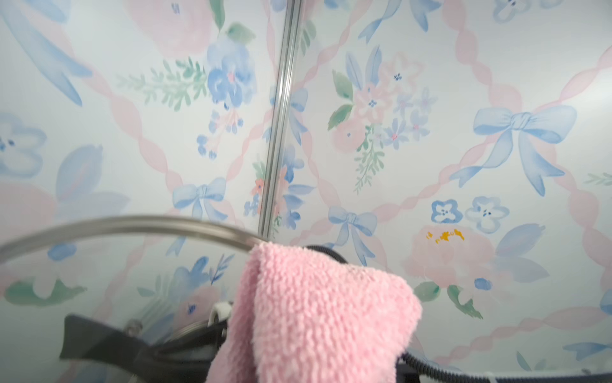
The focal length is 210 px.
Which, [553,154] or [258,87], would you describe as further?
[258,87]

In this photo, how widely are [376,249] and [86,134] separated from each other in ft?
2.148

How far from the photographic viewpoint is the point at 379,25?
53.3 centimetres

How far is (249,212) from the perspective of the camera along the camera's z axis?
70.6 cm

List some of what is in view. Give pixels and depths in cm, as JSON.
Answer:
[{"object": "pink fuzzy cloth", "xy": [317, 315], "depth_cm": 5.4}]

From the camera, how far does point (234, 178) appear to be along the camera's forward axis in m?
0.614

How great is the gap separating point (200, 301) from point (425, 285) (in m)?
0.618

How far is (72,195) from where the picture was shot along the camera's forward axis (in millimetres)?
328

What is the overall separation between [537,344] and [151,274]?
2.825 feet

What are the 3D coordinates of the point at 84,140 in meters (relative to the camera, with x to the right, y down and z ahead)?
(-0.330, -0.078, 0.325)

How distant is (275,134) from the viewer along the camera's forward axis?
0.701 metres

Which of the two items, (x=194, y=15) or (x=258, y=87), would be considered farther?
(x=258, y=87)

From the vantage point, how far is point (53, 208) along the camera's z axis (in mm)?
312

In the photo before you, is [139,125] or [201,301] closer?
[139,125]

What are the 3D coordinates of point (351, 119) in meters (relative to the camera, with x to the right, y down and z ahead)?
(0.141, -0.197, 0.599)

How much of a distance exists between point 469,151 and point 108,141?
70.3cm

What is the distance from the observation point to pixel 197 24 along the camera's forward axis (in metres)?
0.427

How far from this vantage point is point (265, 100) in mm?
647
